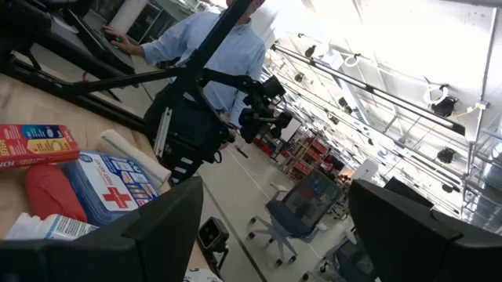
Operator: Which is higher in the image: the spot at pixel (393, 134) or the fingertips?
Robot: the spot at pixel (393, 134)
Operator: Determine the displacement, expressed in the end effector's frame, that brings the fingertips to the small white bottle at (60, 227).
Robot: 214 millimeters left; 117 millimeters down; 122 millimeters forward
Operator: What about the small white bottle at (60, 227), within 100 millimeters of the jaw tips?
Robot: no
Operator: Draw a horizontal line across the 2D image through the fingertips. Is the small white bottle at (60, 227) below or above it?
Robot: below
